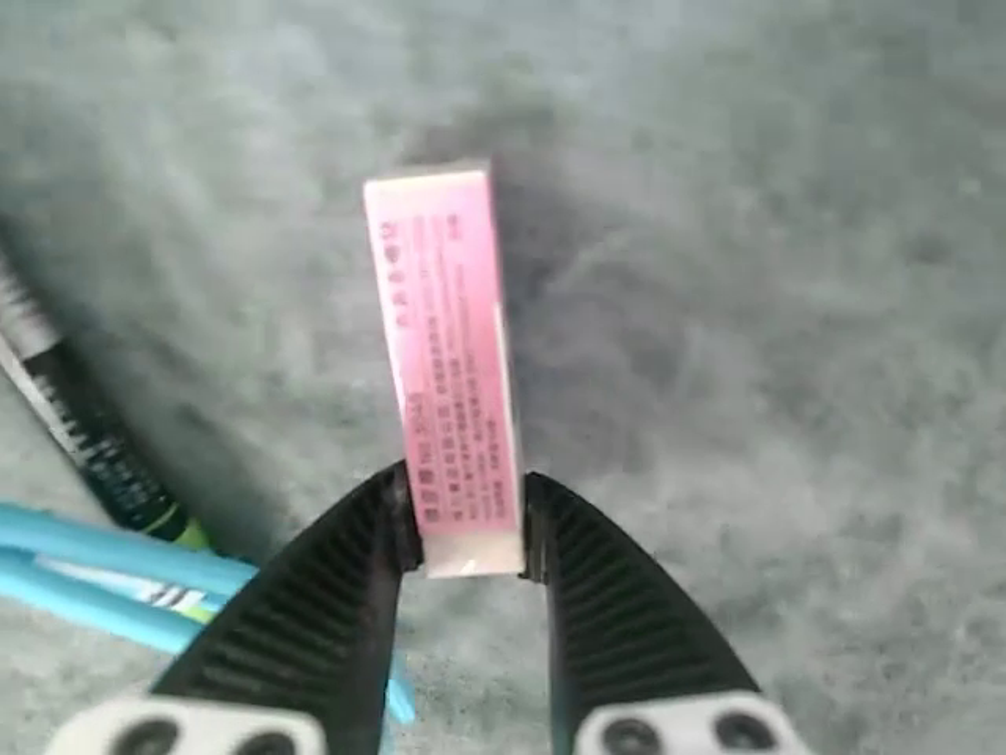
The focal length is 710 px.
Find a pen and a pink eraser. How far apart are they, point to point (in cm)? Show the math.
Pen: at (88, 433), depth ≈ 13.6 cm
Pink eraser: at (447, 346), depth ≈ 10.7 cm
Offset in the image plane ≈ 7.3 cm
Depth offset = 13.6 − 10.7 = 2.9 cm
Straight-line distance = √(offset in the image plane² + depth offset²) = √(7.3² + 2.9²) = 7.9 cm
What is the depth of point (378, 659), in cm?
9.3
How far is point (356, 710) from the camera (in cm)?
8.2
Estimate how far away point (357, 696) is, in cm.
8.3
